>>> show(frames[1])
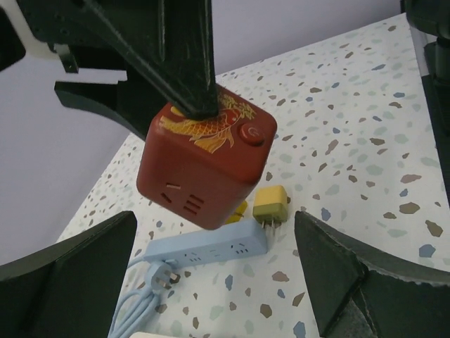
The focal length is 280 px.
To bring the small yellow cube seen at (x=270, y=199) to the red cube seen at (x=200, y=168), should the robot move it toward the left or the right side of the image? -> Left.
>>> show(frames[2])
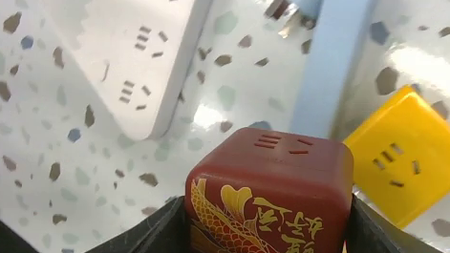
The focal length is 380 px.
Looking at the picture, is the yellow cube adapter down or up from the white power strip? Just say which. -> Down.
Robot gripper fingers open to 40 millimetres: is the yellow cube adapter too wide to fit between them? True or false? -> True.
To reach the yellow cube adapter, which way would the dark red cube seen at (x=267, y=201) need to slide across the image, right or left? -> Right.
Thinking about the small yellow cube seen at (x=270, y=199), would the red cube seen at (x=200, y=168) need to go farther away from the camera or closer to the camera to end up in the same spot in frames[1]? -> Farther.
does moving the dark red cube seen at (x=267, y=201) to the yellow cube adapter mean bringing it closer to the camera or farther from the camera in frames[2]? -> Farther.
